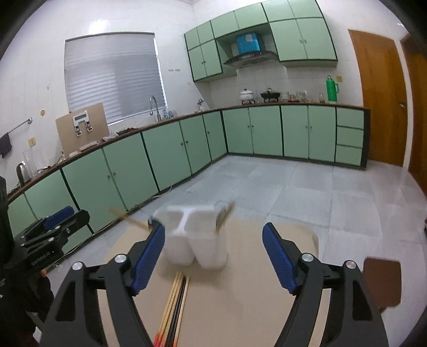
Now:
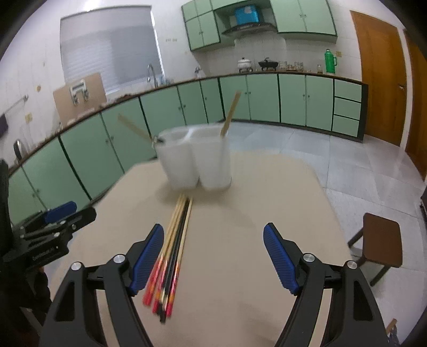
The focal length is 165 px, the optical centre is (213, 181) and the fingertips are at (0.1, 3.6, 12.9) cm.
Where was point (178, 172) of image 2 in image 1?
[176, 251]
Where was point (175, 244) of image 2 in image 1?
[173, 321]
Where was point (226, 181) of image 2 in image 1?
[222, 259]
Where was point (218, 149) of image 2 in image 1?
[213, 237]
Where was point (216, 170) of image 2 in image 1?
[212, 251]
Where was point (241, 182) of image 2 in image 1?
[237, 259]
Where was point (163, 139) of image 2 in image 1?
[158, 221]
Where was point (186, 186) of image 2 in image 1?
[183, 262]
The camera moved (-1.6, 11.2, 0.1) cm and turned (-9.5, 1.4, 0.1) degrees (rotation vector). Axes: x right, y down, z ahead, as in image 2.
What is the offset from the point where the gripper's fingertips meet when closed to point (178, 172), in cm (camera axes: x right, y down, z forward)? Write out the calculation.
In image 1: (176, 251)
Lens distortion: too large to triangulate
Depth ≈ 32.4 cm
Right of the camera = (x - centre x) * depth / focal length = (178 - 213) * 32.4 / 165 = -6.9 cm
Down from the camera = (y - centre y) * depth / focal length = (172 - 181) * 32.4 / 165 = -1.8 cm
From the fingertips = (right, down, depth) - fingertips = (-6.9, -1.8, 32.4) - (0.1, 3.6, 12.9) = (-7.0, -5.4, 19.5) cm
If I closed now, would that point be between the fingertips? no
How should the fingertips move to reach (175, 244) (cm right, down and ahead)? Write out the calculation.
In image 1: (173, 321)
Lens distortion: too large to triangulate
Depth ≈ 23.9 cm
Right of the camera ≈ -6.0 cm
Down from the camera ≈ 9.9 cm
From the fingertips = (right, down, depth) - fingertips = (-6.0, 9.9, 23.9) - (0.1, 3.6, 12.9) = (-6.1, 6.3, 11.0) cm
If I closed now, would that point be between the fingertips? no
